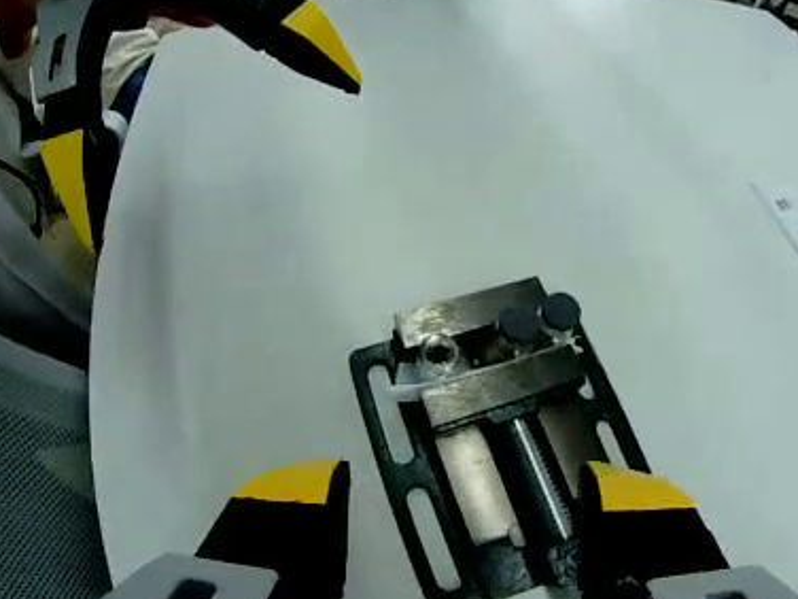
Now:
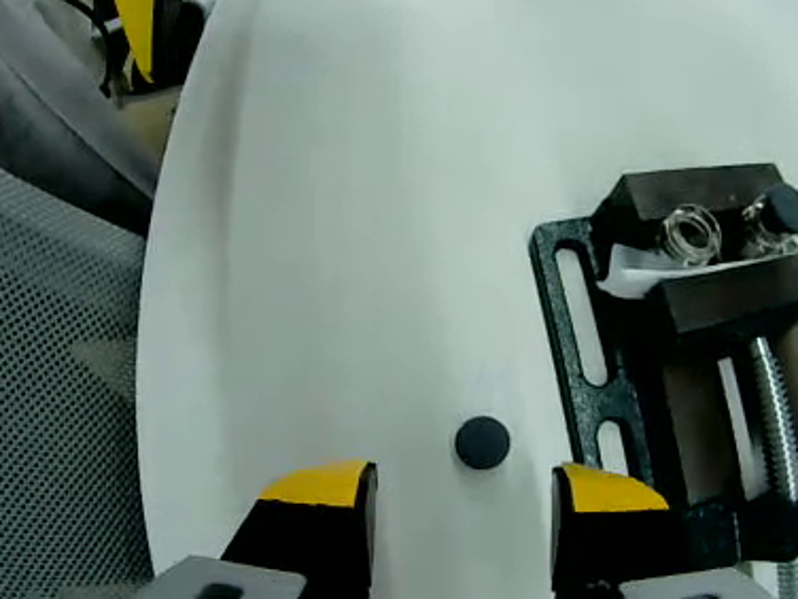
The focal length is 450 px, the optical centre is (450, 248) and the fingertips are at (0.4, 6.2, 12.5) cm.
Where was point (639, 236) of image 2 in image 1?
[411, 357]
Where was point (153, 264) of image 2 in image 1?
[96, 385]
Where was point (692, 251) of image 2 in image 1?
[441, 366]
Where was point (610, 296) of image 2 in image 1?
[399, 400]
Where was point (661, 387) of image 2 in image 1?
[441, 462]
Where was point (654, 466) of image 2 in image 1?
[450, 518]
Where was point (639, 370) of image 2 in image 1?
[429, 450]
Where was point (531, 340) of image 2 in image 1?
[361, 433]
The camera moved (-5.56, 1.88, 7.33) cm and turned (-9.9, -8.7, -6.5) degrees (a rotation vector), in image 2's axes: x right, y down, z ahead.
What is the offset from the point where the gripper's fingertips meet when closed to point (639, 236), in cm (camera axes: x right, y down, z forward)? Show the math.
Match in image 1: (411, 357)
Lens distortion: too large to triangulate
Estimated depth ≈ 14.6 cm
Right of the camera ≈ 6.6 cm
Down from the camera ≈ -0.4 cm
From the fingertips = (right, down, depth) − fingertips = (6.6, -0.4, 14.6) − (0.4, 6.2, 12.5) = (6.2, -6.6, 2.1) cm
Between the fingers? no
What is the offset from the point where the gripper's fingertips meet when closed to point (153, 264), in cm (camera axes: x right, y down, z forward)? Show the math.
Match in image 1: (96, 385)
Lens distortion: too large to triangulate
Estimated depth ≈ 18.8 cm
Right of the camera ≈ -14.7 cm
Down from the camera ≈ 0.8 cm
From the fingertips = (right, down, depth) − fingertips = (-14.7, 0.8, 18.8) − (0.4, 6.2, 12.5) = (-15.1, -5.4, 6.3) cm
Between the fingers? no
